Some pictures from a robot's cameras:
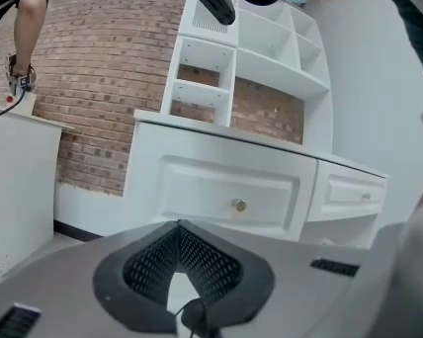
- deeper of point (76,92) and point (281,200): Point (76,92)
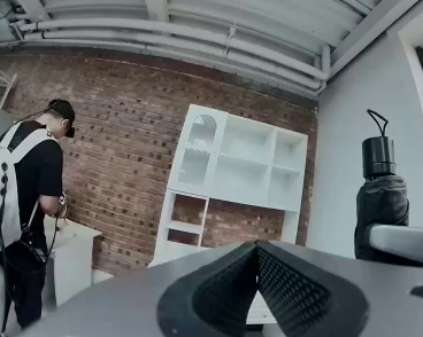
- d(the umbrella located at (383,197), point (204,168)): 1126mm
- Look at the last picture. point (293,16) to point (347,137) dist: 1212mm
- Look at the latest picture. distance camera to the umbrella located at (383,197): 120mm
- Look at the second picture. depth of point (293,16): 1075mm
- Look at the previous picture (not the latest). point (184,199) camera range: 256mm
